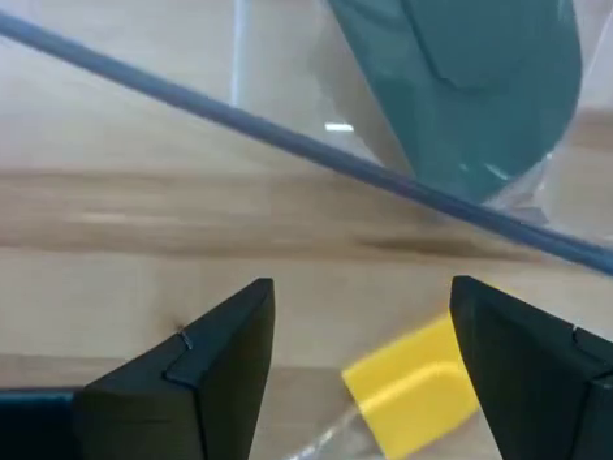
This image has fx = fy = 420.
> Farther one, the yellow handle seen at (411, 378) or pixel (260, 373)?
yellow handle seen at (411, 378)
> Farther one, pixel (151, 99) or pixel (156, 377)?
pixel (151, 99)
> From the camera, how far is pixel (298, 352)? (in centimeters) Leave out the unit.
13.4
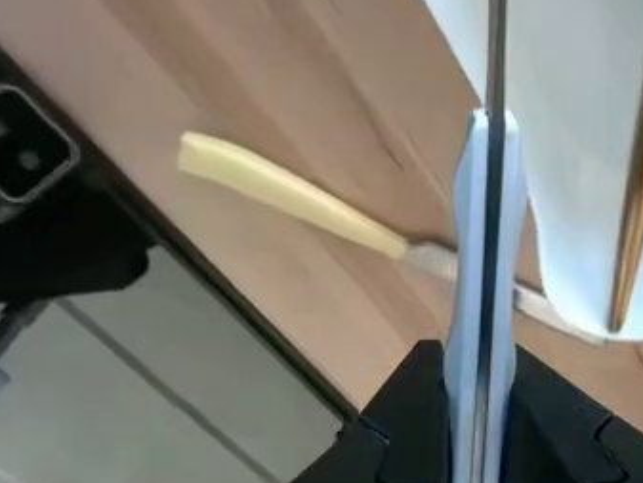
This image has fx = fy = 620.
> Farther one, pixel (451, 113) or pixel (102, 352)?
pixel (102, 352)
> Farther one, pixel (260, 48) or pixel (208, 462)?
pixel (208, 462)
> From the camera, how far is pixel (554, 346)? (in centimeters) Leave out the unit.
29.6
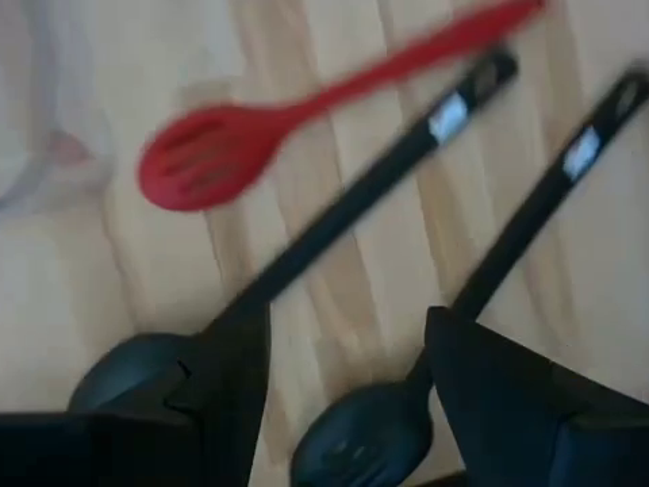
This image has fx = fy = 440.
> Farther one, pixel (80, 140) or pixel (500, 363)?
pixel (80, 140)
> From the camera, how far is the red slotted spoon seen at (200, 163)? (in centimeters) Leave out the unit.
24.3
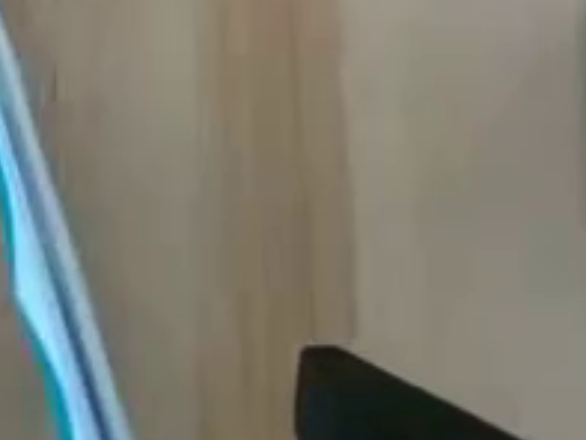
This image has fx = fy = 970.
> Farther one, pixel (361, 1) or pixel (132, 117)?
pixel (361, 1)
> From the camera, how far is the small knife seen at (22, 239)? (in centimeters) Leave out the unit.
14.6
